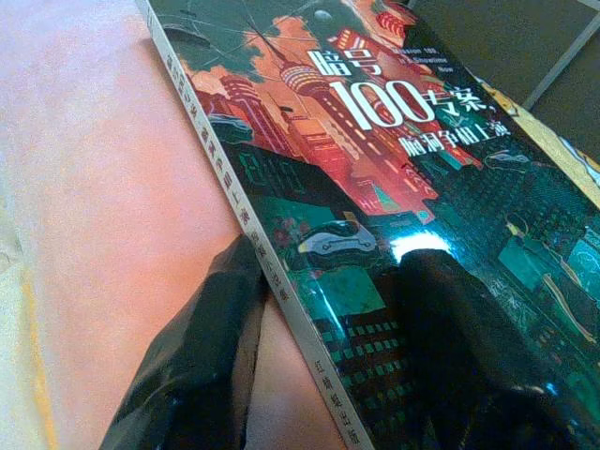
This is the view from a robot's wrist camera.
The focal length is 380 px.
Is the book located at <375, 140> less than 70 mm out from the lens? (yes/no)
no

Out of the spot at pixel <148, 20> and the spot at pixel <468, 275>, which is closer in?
spot at pixel <468, 275>

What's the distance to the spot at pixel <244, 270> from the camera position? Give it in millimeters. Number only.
85

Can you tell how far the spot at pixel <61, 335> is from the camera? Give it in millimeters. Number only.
95

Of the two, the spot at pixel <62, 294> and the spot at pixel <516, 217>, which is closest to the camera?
spot at pixel <62, 294>

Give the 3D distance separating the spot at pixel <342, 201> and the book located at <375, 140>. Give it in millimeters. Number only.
34

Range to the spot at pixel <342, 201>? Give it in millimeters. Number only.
111

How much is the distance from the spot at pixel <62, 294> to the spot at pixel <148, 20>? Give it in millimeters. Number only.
96

